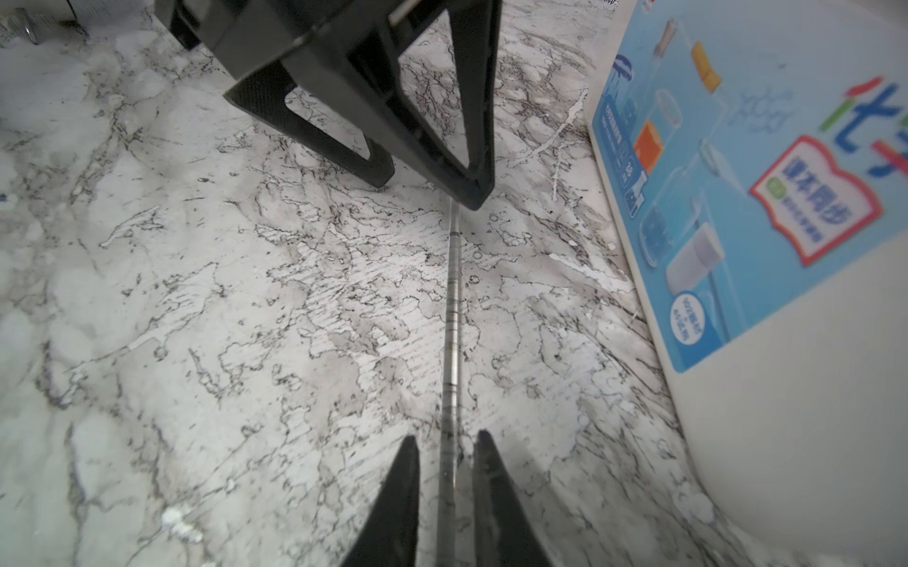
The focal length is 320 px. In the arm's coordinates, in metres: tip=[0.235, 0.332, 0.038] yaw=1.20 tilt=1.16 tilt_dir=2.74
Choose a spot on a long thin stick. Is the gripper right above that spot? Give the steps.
Long thin stick: at (446, 538)
Spot straight below the gripper: (431, 471)
Gap right in the image: about 0.005 m
Gap up in the image: about -0.018 m
Image right, in the arm's axes = (cos(yaw), sin(yaw)) = (cos(1.20), sin(1.20)) = (0.362, 0.932)
Image up, in the arm's axes = (-sin(yaw), cos(yaw)) = (-0.932, 0.362)
Move = gap right * image right + gap up * image up = 0.005 * (0.362, 0.932) + (-0.018) * (-0.932, 0.362) = (0.019, -0.002) m
Goal = tip + move = (0.235, 0.332) + (0.019, -0.002) = (0.254, 0.330) m
Length of the move = sqrt(0.019^2 + (-0.002)^2) = 0.019 m
Lined up (within 0.02 m)? 0.019 < 0.02, so yes
